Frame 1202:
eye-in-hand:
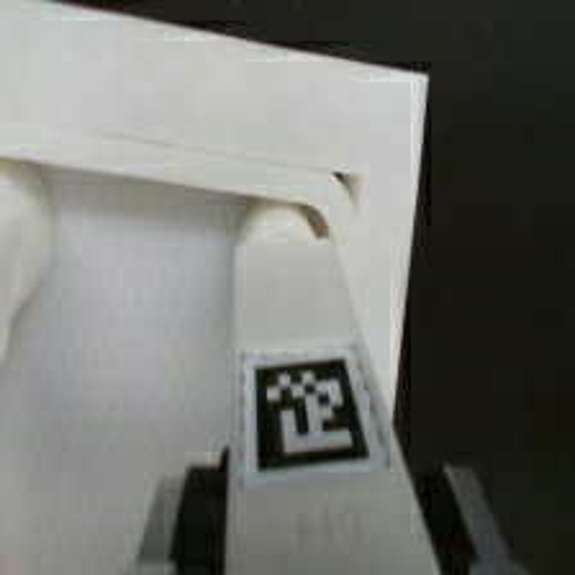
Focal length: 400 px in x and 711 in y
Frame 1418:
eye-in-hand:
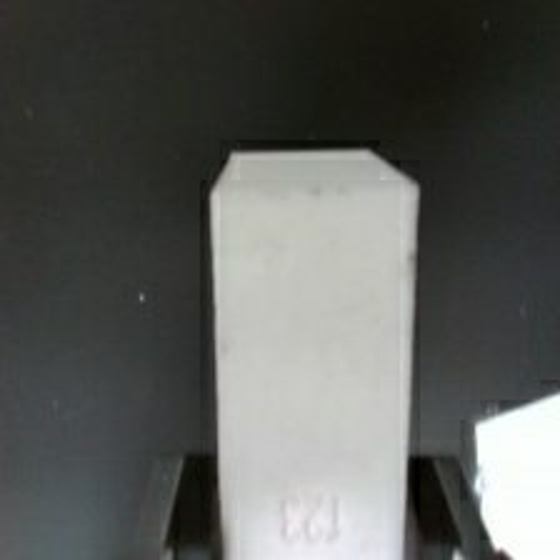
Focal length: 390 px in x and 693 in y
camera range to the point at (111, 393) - 12 cm
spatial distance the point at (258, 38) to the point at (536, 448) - 12 cm
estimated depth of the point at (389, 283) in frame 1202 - 15 cm
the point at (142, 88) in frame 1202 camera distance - 13 cm
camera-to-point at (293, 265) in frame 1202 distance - 12 cm
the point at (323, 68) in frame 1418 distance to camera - 11 cm
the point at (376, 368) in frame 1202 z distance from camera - 16 cm
